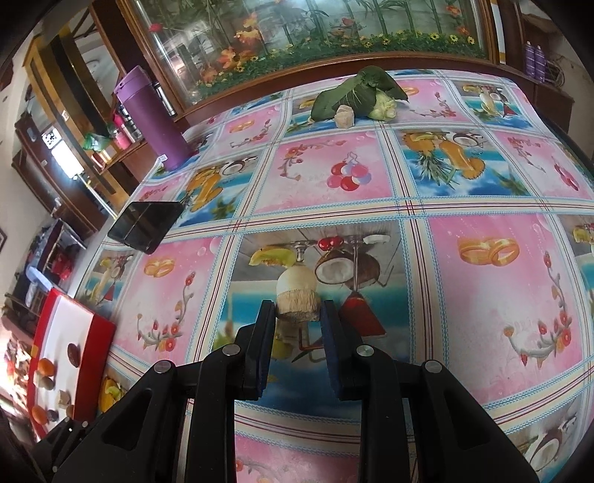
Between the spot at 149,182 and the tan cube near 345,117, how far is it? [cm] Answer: My estimate is 37cm.
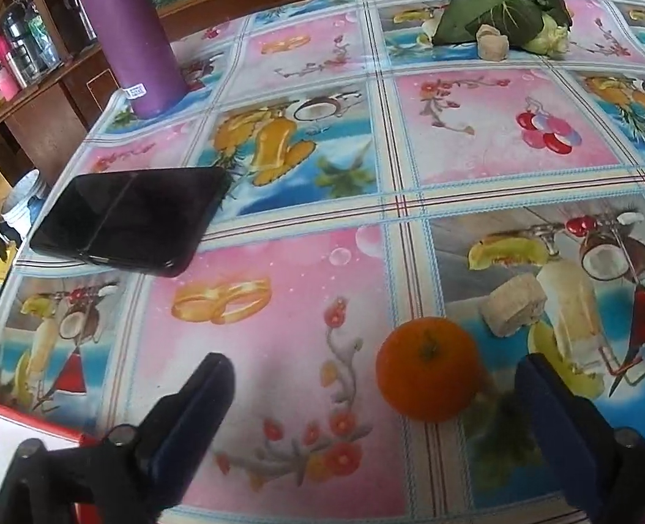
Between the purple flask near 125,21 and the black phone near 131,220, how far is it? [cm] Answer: My estimate is 20cm.
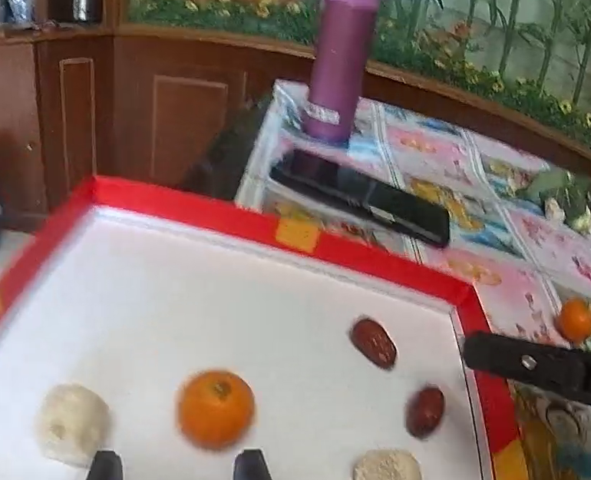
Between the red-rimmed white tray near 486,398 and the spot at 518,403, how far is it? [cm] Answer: My estimate is 5cm.
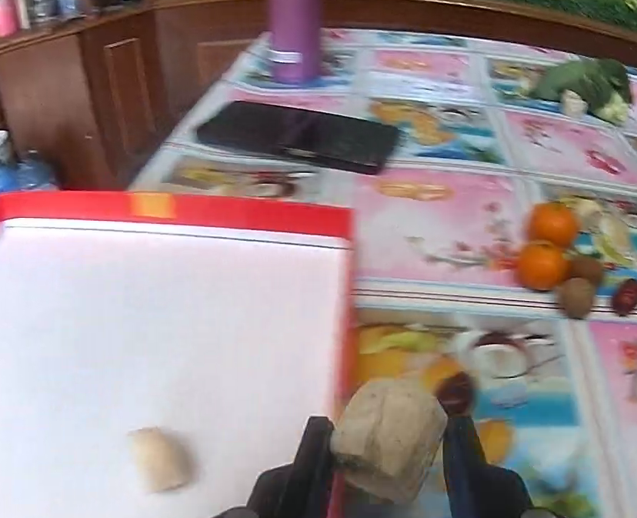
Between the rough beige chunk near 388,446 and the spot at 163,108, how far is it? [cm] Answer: My estimate is 159cm.
